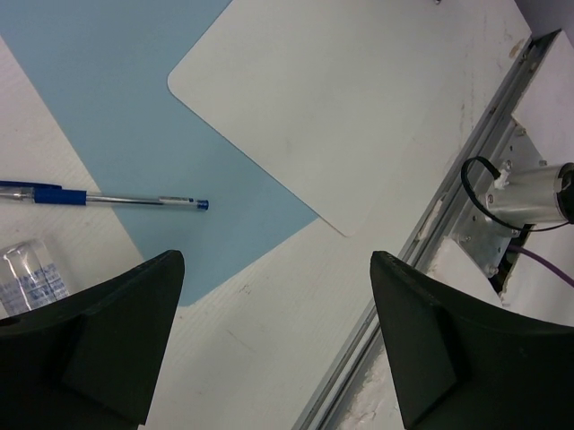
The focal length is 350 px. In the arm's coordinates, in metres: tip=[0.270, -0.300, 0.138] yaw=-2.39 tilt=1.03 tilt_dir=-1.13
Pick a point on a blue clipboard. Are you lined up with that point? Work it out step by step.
Blue clipboard: pixel (108, 98)
Going straight down, the gripper lands at: (201, 252)
Gap right in the image ≈ -0.070 m
Gap up in the image ≈ 0.111 m
Image right, in the arm's axes = (cos(yaw), sin(yaw)) = (cos(-2.39), sin(-2.39)) = (-0.731, -0.683)
Image up, in the arm's axes = (-sin(yaw), cos(yaw)) = (0.683, -0.731)
Move = gap right × image right + gap up × image up = -0.070 × (-0.731, -0.683) + 0.111 × (0.683, -0.731) = (0.127, -0.033) m
Goal = tip + move = (0.270, -0.300) + (0.127, -0.033) = (0.397, -0.333) m
Length of the move = √(0.127² + (-0.033)²) = 0.131 m
Lined up (within 0.02 m)? 0.131 ≥ 0.02, so no
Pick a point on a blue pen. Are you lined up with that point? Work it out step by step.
Blue pen: pixel (99, 197)
Going straight down, the gripper lands at: (201, 252)
Gap right in the image ≈ -0.073 m
Gap up in the image ≈ 0.039 m
Image right, in the arm's axes = (cos(yaw), sin(yaw)) = (cos(-2.39), sin(-2.39)) = (-0.731, -0.683)
Image up, in the arm's axes = (-sin(yaw), cos(yaw)) = (0.683, -0.731)
Move = gap right × image right + gap up × image up = -0.073 × (-0.731, -0.683) + 0.039 × (0.683, -0.731) = (0.080, 0.021) m
Goal = tip + move = (0.270, -0.300) + (0.080, 0.021) = (0.350, -0.279) m
Length of the move = √(0.080² + 0.021²) = 0.083 m
Lined up (within 0.02 m)? 0.083 ≥ 0.02, so no
